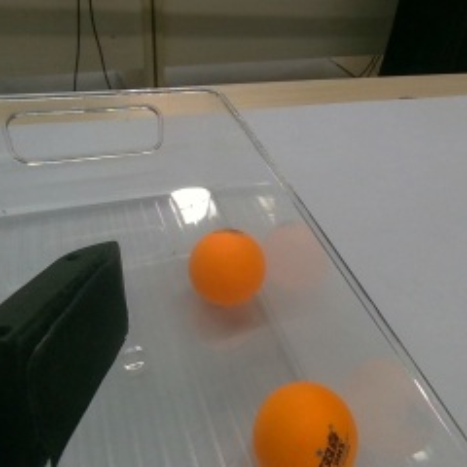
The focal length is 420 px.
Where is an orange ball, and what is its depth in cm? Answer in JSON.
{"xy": [304, 432], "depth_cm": 14.7}
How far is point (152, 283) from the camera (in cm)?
23.6
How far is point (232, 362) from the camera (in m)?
0.208
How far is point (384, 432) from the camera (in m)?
0.167
